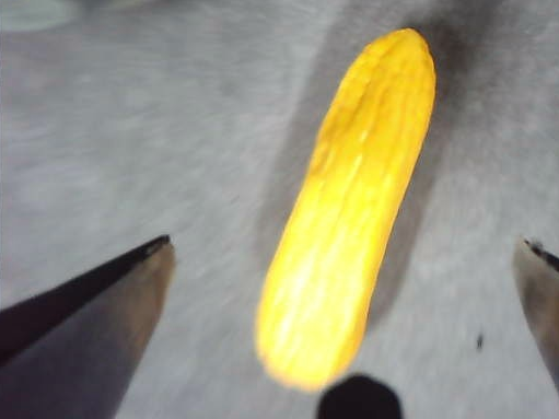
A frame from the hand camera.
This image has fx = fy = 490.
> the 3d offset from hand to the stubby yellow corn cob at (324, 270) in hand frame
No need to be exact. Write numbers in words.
Left: one centimetre, down: three centimetres, forward: three centimetres.
